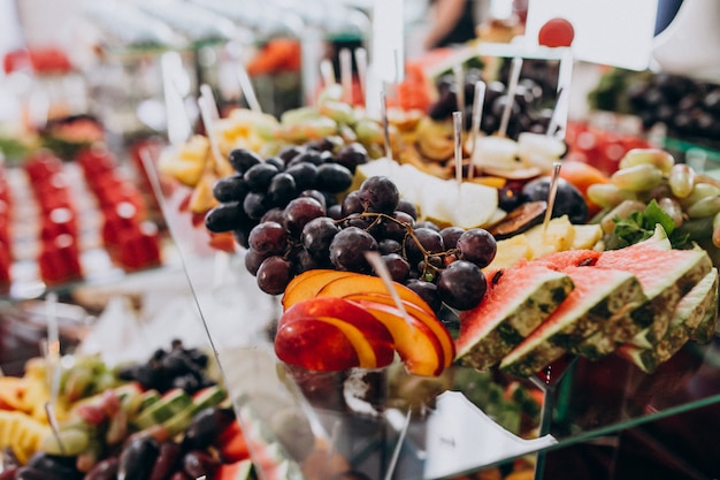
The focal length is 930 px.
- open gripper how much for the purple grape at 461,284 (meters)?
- Roughly 0.025 m.
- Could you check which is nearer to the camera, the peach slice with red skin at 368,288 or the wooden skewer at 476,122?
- The peach slice with red skin.
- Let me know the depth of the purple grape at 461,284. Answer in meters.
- Roughly 0.487 m.
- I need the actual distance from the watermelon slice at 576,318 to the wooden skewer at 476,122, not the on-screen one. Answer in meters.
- Roughly 0.224 m.
